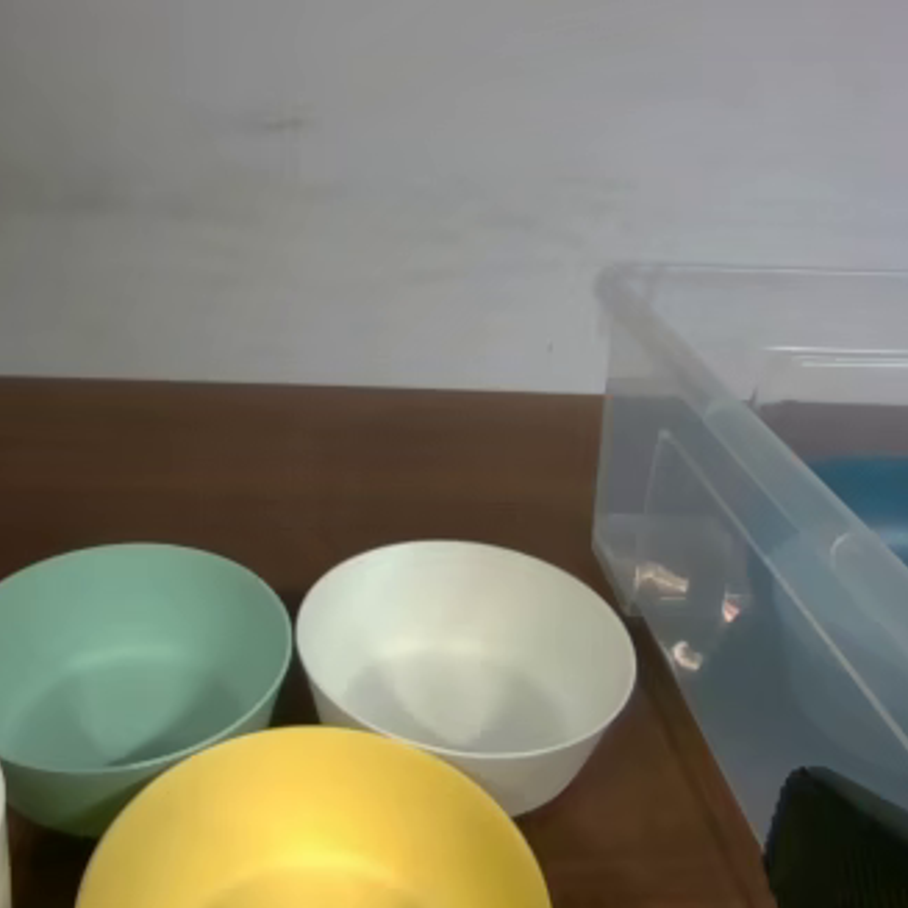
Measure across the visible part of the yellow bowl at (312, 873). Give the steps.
Real span ≈ 11.7 cm
Edge pixels: (93, 863), (534, 863)
Span in pixels = 534 − 93 = 441 px
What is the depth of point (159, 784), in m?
0.254
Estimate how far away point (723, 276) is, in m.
0.412
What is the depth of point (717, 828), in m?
0.312
